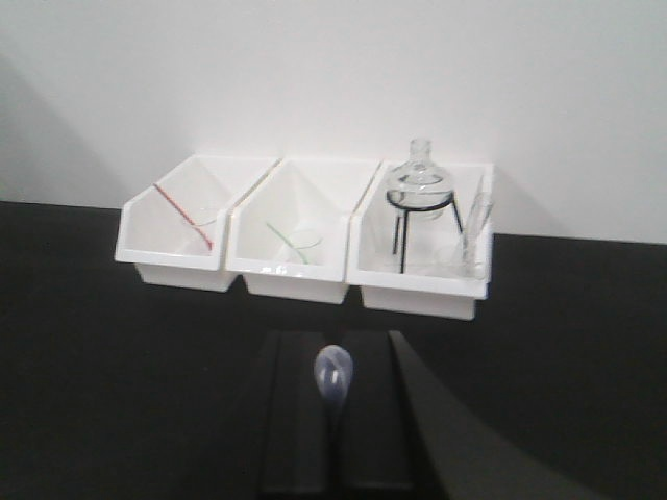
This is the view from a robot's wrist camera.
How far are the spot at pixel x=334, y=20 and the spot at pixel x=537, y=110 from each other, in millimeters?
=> Approx. 280 mm
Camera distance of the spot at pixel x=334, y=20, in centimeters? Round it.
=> Approx. 66 cm
